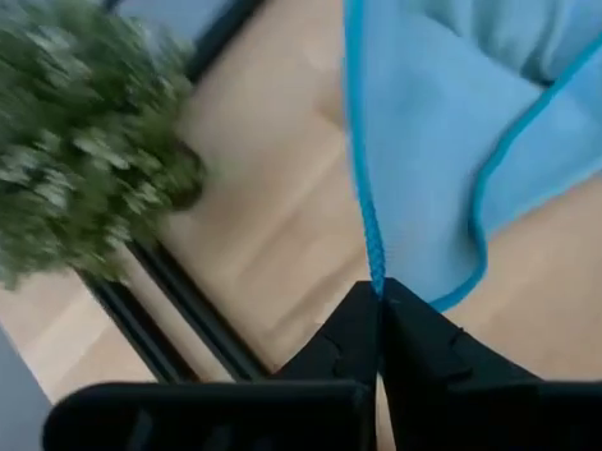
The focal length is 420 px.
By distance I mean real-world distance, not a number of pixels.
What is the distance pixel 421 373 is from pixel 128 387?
0.043m

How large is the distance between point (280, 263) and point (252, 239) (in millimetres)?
34

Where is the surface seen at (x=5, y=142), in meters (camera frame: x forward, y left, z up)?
(0.215, 0.147, 0.041)

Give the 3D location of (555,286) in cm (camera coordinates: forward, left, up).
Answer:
(28.9, -18.6, -4.5)

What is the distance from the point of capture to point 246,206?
14.66 inches

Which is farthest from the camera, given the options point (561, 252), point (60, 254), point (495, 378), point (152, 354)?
point (152, 354)

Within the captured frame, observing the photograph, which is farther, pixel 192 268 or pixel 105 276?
pixel 192 268

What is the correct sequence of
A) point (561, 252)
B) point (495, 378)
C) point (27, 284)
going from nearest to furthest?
point (495, 378), point (561, 252), point (27, 284)

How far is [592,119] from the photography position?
27.6 cm

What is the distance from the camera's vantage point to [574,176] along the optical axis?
278 mm

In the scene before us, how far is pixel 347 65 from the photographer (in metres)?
0.356

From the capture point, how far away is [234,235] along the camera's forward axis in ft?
1.221

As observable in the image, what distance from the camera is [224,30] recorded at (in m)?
0.394

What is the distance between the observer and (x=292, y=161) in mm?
365

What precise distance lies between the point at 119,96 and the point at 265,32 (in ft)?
0.622

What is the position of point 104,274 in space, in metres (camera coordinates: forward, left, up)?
(0.272, 0.125, -0.031)

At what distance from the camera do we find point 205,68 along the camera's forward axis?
0.404 m

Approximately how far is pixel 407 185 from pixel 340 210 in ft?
0.206

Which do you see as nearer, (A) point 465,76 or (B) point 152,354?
(A) point 465,76

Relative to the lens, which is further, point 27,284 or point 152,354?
point 27,284

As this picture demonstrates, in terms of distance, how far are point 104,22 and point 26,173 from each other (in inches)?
4.16

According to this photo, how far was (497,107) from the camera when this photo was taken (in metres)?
0.293

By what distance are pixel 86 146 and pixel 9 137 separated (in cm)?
3.3
